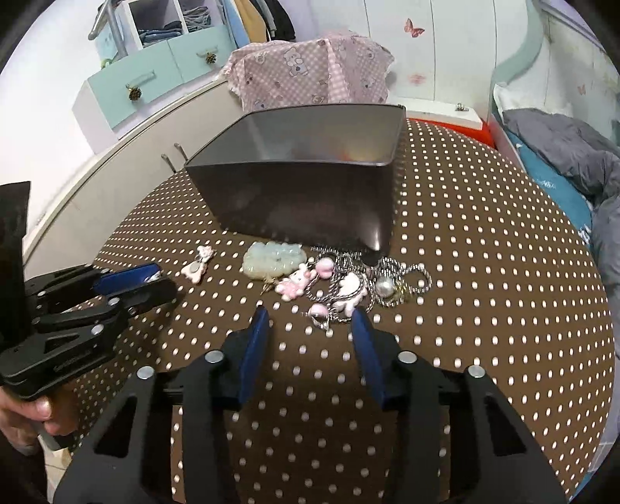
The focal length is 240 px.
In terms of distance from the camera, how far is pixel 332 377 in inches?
4.21

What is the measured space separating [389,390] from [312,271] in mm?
91

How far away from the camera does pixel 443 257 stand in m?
0.135

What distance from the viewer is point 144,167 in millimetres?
609

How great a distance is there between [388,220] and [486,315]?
0.081 m

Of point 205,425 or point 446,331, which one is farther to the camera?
point 446,331

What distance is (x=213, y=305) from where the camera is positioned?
14.8 centimetres

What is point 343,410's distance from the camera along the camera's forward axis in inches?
3.74

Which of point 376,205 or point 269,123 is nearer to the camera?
point 376,205

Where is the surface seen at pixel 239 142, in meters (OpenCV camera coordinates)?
(-0.062, -0.098, 0.191)

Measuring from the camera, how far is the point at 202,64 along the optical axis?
722mm

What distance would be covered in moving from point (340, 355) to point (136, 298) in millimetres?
125

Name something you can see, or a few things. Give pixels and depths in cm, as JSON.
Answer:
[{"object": "box", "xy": [306, 186], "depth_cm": 12.1}]

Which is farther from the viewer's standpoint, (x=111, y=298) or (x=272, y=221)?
(x=272, y=221)

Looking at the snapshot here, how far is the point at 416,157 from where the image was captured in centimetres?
20.7

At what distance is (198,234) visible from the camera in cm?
19.9

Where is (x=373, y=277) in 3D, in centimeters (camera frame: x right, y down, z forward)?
(3.7, 1.4, 13.5)

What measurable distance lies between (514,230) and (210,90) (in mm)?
1037
